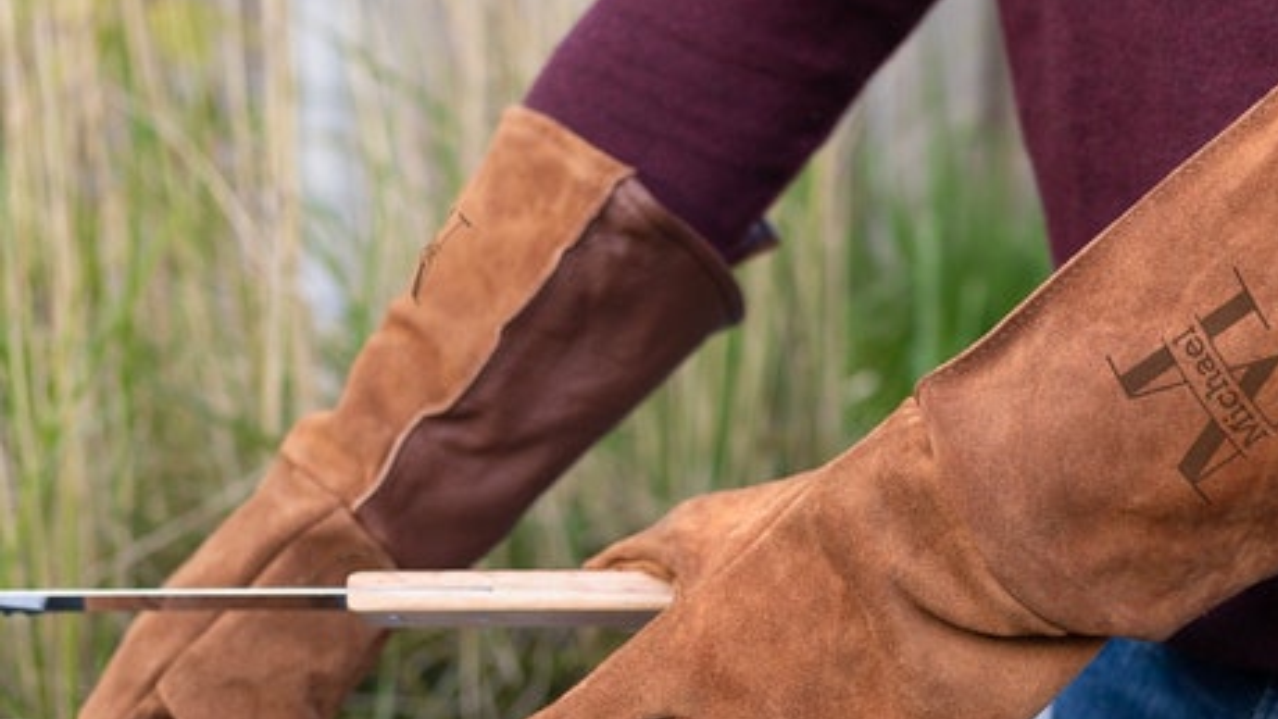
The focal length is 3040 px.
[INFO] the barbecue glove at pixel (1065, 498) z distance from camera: 37.7 in
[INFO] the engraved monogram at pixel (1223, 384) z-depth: 37.1 in
